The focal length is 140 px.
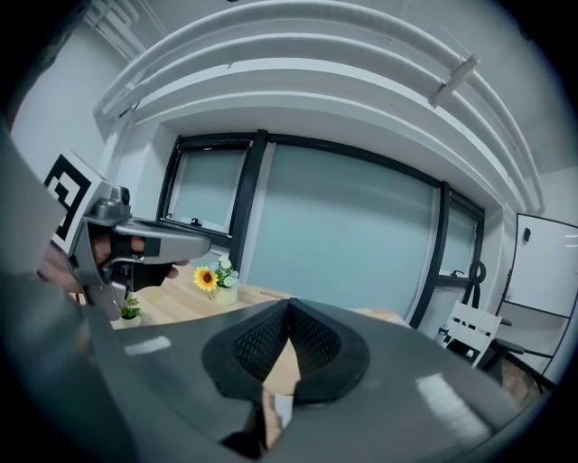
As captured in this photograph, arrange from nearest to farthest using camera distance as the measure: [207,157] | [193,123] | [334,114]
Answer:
[334,114], [193,123], [207,157]

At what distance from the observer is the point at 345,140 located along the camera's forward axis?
2.687ft

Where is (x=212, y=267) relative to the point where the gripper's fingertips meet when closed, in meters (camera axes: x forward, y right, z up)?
(0.329, -0.261, -0.072)

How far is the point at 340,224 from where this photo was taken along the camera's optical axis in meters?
0.955

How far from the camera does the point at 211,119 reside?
0.766 m

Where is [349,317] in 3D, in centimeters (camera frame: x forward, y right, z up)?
(7.3, 3.9, -5.5)

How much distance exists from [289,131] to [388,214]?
98.4 cm

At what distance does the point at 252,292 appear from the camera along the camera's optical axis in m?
0.623

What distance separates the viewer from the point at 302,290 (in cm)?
99.6

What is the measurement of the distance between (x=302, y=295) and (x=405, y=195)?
3.846 ft

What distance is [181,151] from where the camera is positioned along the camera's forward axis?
100.4 cm

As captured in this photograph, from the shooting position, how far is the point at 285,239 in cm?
100.0

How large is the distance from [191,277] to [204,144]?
1087 mm

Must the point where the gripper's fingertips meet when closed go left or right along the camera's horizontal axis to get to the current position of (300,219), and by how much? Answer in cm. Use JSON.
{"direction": "right", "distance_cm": 9.4}

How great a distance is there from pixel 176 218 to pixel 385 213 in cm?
184.6

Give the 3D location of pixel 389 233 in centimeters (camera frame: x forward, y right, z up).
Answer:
(91.8, 79.4, -1.5)

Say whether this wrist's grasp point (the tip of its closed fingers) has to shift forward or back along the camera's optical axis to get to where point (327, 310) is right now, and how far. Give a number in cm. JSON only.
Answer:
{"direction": "back", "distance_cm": 1.9}

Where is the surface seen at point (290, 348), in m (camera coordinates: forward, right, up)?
(0.329, 0.006, -0.347)

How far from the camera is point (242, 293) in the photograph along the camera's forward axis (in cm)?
58.8

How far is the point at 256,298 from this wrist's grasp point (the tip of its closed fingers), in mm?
549

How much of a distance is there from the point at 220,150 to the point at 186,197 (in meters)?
0.537

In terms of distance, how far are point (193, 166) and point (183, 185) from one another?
0.205m

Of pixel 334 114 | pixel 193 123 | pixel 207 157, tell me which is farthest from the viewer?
pixel 207 157

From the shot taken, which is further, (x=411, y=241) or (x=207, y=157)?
(x=207, y=157)

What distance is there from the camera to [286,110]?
0.647 metres

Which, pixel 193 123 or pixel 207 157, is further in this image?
pixel 207 157
